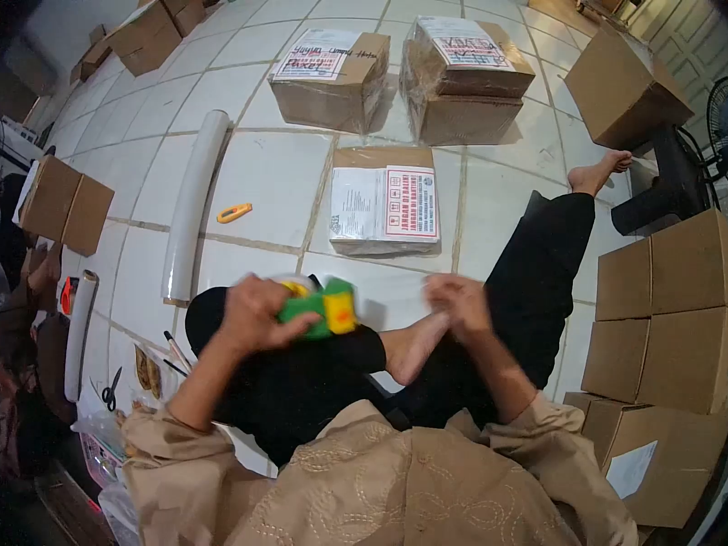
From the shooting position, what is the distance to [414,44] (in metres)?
0.447

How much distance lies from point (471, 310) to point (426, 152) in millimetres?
341

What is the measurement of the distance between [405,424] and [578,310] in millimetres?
519

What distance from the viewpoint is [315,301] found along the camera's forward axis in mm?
339

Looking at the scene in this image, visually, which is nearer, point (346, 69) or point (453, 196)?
point (346, 69)

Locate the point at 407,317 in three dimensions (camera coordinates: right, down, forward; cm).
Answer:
(8.7, 9.1, 56.1)

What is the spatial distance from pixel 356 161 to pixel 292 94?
0.776 feet

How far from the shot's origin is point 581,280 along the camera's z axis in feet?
1.805

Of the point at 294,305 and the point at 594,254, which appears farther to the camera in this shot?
the point at 594,254

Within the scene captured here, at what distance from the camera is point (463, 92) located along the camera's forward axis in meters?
0.437

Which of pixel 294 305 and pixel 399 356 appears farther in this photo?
pixel 399 356

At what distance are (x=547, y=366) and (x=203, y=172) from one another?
0.887 m

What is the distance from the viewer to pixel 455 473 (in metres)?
0.215

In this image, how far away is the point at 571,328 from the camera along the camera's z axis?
529 millimetres

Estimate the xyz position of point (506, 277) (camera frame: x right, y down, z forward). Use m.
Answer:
(0.291, 0.009, 0.523)

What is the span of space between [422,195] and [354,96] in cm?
25.5

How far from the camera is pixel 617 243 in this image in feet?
1.794

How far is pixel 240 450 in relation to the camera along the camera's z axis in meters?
0.515

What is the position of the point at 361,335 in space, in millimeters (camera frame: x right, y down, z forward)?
(-6, 127, 558)

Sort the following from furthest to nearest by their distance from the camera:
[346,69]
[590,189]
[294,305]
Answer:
1. [590,189]
2. [346,69]
3. [294,305]

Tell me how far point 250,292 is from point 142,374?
54.4 centimetres

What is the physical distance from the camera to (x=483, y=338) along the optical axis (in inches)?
13.62

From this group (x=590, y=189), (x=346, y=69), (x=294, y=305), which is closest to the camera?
(x=294, y=305)
